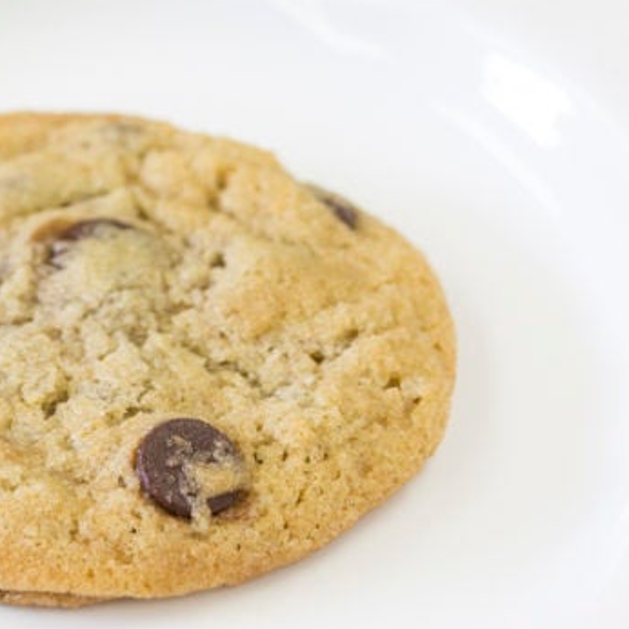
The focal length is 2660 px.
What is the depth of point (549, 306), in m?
0.282
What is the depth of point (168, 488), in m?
0.251
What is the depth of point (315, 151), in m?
0.302
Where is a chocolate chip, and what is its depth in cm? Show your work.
Position in the image: (189, 468)
Endpoints: (137, 446), (244, 489)
Apparent size = sqrt((244 - 137)^2 + (489 - 446)^2) = 115 px
Physical size: about 1.1 cm
Distance = focal length * physical size / apparent size = 2660 * 1.1 / 115 = 25.4 cm
